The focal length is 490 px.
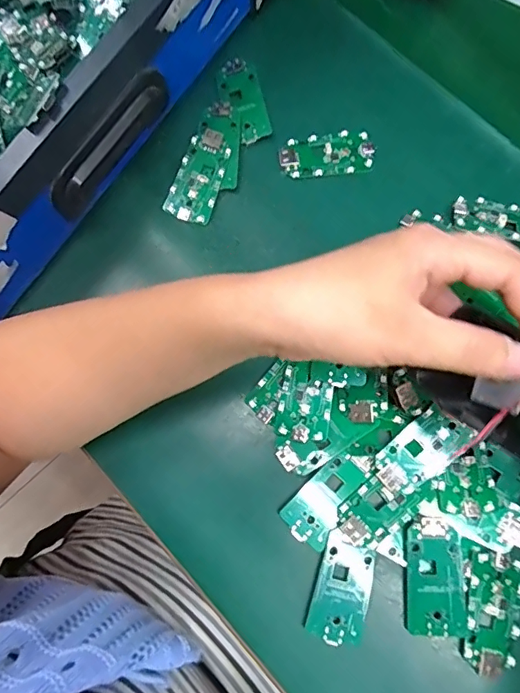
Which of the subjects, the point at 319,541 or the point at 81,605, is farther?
the point at 319,541

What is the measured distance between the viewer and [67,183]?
0.956 ft

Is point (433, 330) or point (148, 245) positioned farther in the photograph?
point (148, 245)

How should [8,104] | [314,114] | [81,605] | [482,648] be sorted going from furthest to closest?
[314,114] > [8,104] > [482,648] > [81,605]

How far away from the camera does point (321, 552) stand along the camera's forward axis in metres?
0.28

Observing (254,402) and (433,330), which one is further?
(254,402)

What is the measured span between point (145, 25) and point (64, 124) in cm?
7.2

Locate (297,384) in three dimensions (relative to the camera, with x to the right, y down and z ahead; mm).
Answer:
(23, 23, 298)

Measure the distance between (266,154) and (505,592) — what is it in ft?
1.02

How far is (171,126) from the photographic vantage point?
338 mm

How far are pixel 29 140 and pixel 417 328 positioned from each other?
219 millimetres

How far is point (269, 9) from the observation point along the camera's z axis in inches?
14.23

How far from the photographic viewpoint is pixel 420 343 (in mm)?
193

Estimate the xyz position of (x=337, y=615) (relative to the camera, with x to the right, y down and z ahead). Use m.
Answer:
(0.043, 0.151, 0.275)

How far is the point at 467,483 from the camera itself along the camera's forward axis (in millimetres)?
283

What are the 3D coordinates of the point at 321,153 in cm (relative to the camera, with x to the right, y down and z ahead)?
(4.3, -13.4, 34.1)

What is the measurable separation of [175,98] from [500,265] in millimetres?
251

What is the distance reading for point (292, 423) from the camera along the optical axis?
0.30 m

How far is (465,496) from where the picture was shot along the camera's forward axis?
0.28m

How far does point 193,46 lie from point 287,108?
0.241ft

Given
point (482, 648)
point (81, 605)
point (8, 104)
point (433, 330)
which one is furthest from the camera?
point (8, 104)

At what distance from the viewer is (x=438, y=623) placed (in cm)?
27.2

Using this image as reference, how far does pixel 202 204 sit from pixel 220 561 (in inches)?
9.18
